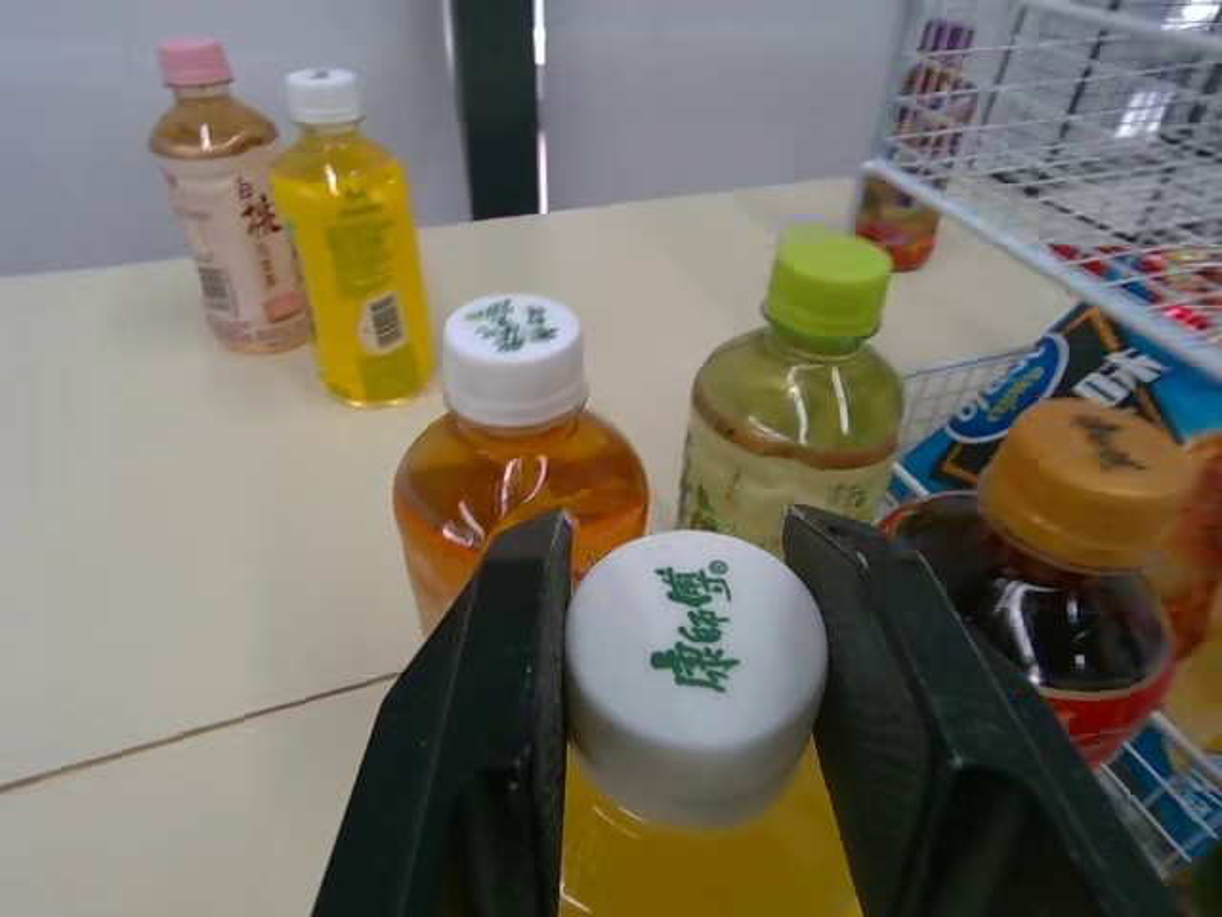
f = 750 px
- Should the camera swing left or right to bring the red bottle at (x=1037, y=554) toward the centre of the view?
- right
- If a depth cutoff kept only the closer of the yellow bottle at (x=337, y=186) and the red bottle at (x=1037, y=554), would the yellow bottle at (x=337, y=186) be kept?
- no
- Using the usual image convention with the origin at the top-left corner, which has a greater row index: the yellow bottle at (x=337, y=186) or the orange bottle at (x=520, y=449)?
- the orange bottle
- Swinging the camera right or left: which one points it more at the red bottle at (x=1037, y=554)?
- right
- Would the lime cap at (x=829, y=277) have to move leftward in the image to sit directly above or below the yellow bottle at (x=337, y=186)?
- yes
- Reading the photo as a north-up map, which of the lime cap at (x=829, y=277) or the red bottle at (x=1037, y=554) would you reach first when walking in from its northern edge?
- the lime cap
